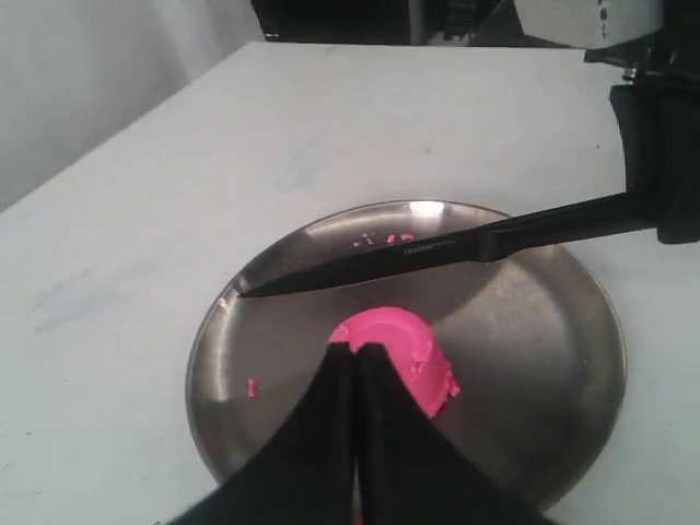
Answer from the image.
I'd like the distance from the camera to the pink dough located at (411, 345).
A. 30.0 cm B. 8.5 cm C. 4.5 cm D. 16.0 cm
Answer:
A
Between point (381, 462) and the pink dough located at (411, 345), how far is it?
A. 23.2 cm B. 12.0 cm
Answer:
A
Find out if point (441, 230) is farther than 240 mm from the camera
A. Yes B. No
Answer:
A
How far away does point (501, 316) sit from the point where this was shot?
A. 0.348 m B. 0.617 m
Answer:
A
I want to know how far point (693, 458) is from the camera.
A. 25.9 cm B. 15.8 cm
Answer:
A
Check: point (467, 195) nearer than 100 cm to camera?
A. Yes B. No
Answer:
A
